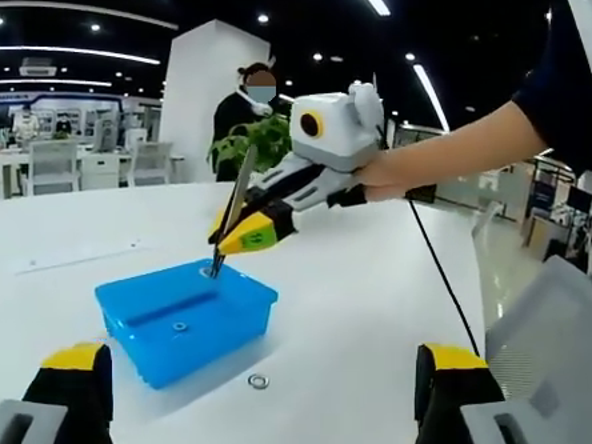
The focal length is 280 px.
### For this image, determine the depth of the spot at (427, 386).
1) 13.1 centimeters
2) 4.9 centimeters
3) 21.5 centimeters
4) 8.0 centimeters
4)

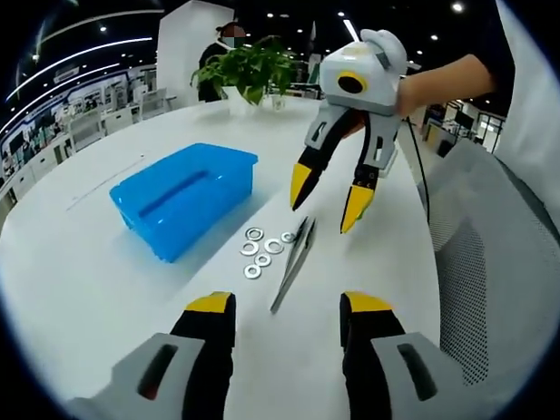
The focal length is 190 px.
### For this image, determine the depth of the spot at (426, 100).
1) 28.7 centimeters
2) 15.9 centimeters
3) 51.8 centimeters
2)

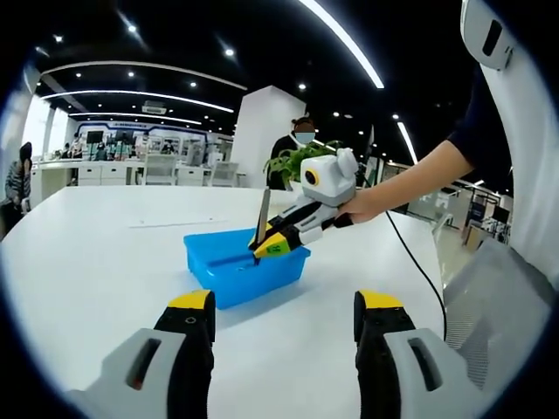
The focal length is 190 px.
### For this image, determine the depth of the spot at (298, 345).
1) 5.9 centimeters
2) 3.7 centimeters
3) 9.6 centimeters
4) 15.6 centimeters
4)

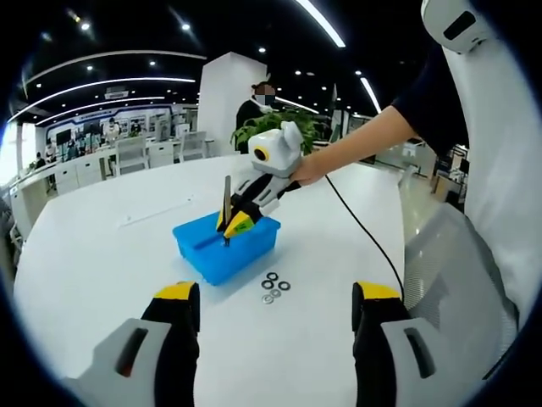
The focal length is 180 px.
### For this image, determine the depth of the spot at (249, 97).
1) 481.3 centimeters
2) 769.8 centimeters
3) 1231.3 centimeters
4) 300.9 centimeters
4)

